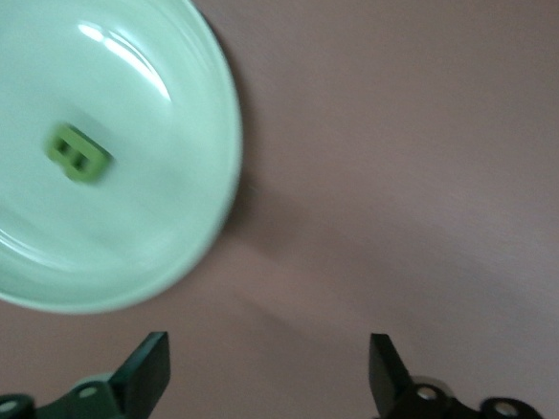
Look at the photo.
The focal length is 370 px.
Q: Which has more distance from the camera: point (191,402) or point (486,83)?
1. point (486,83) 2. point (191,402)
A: 2. point (191,402)
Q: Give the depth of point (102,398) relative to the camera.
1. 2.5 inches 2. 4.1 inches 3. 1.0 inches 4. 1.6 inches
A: 2. 4.1 inches
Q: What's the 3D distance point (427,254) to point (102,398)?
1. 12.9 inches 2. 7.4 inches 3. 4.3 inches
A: 2. 7.4 inches
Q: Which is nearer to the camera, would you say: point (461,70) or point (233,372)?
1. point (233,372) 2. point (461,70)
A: 2. point (461,70)
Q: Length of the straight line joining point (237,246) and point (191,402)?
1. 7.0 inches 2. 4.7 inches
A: 2. 4.7 inches
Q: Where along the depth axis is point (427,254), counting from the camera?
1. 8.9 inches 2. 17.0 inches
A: 1. 8.9 inches
